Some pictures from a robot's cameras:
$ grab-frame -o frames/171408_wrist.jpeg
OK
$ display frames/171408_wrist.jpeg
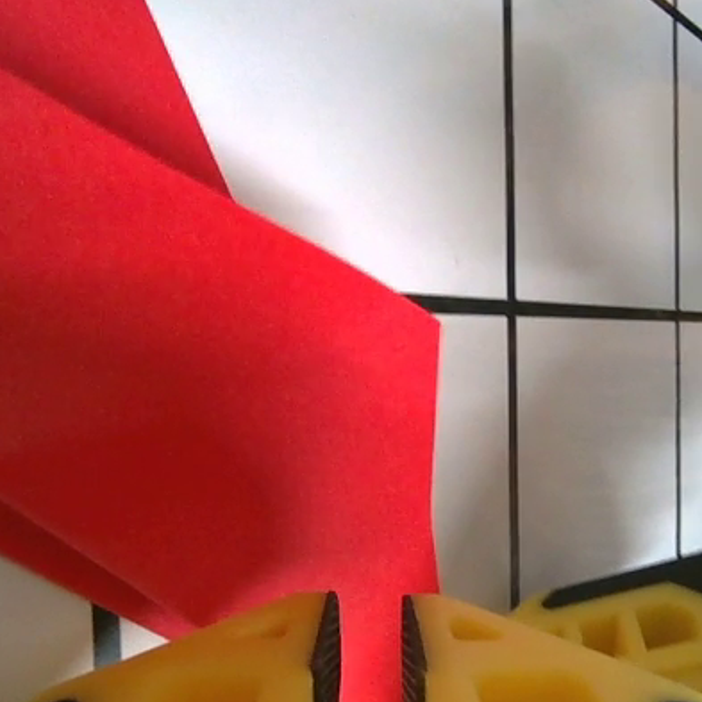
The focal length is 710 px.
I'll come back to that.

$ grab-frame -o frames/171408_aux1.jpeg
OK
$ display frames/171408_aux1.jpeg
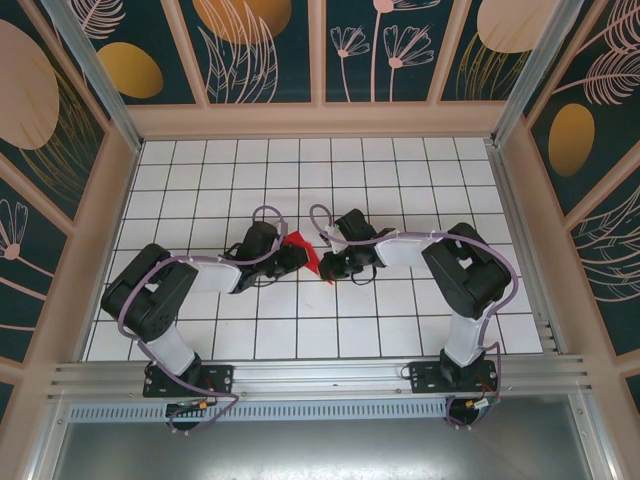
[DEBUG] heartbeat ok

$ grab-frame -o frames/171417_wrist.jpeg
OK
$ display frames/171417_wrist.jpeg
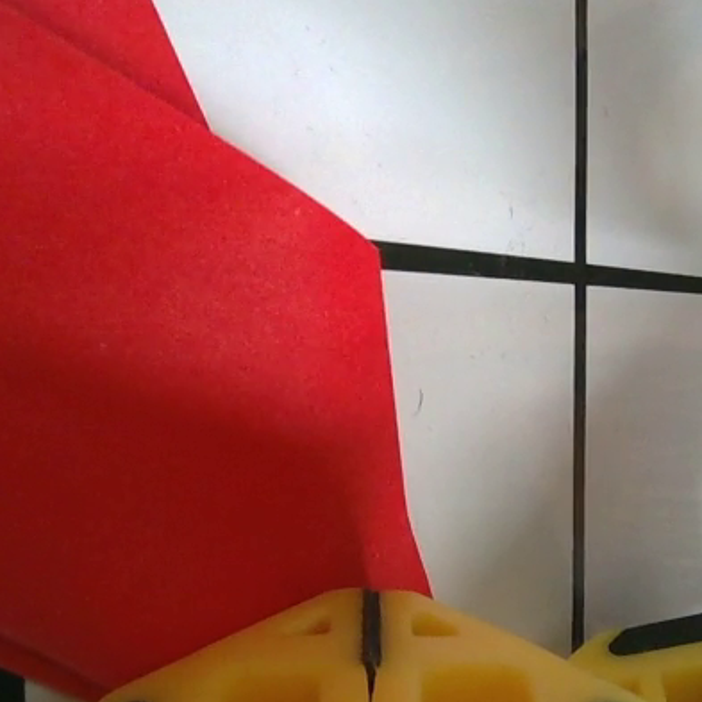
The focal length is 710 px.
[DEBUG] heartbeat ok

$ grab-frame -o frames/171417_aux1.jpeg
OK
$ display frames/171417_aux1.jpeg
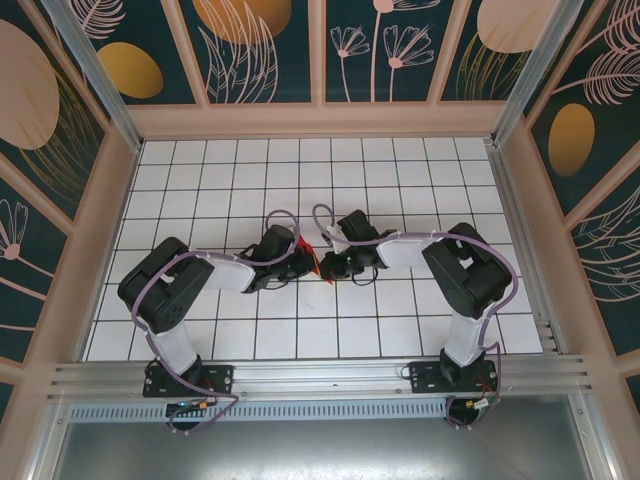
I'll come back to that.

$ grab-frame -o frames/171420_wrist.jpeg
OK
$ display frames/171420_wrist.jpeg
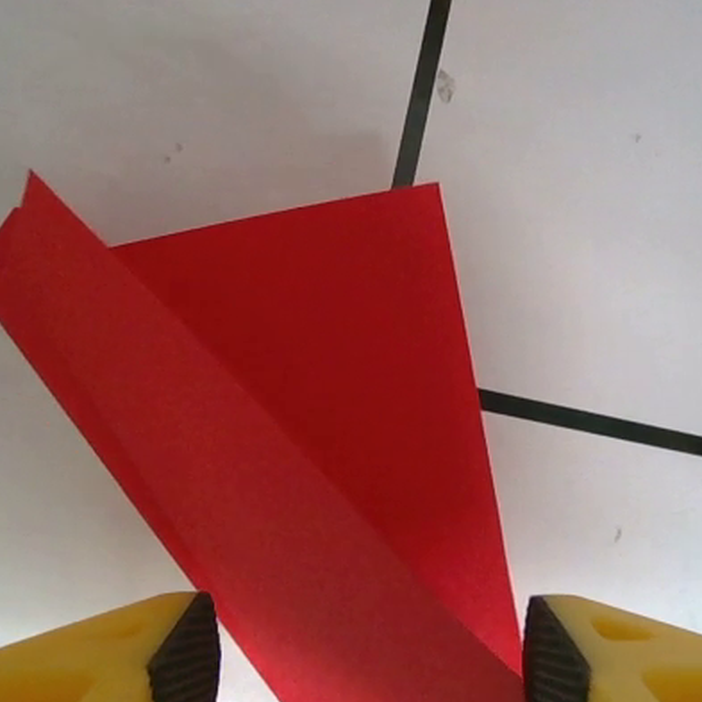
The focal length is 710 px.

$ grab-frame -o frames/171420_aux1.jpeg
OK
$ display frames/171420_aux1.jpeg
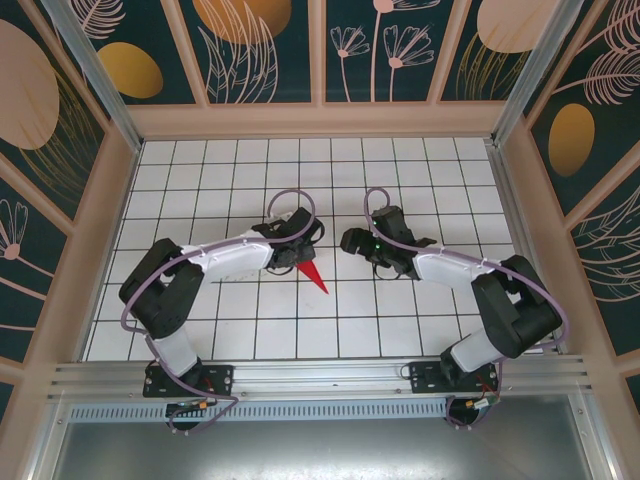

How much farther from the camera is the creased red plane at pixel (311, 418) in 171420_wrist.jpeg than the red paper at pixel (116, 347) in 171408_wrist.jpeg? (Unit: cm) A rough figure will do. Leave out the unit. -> 3
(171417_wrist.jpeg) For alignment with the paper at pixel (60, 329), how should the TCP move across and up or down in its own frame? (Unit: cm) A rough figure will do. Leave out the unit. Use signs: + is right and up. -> (-3, 5)
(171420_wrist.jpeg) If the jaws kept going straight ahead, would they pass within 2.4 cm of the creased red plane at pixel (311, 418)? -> Yep.
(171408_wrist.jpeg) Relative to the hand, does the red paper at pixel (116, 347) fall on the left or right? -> left
